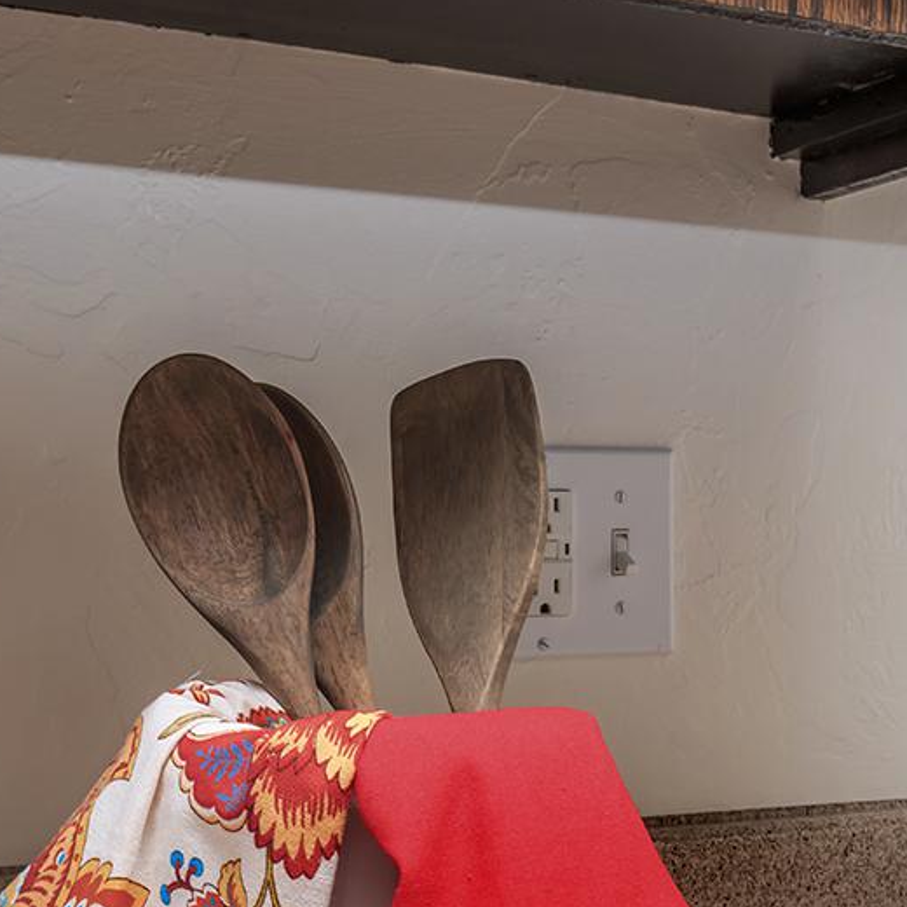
Between the white outlet cover plate at (592, 583) and pixel (442, 536), the one more in the foreground is pixel (442, 536).
The 3D distance between the white outlet cover plate at (592, 583) and the wooden spoon at (225, 513) comes to thirty-three centimetres.
The distance between the lens and the wooden spoon at (225, 513) is one hundred six centimetres.
The direct distance between pixel (356, 346) and pixel (442, 536) works out to twenty-four centimetres.
Straight-line distance, pixel (651, 583) to pixel (611, 607): three centimetres.
Relative to the camera, pixel (651, 583) sits at a depth of one hundred thirty-eight centimetres.
The camera sees pixel (611, 607) at a depth of one hundred thirty-six centimetres.
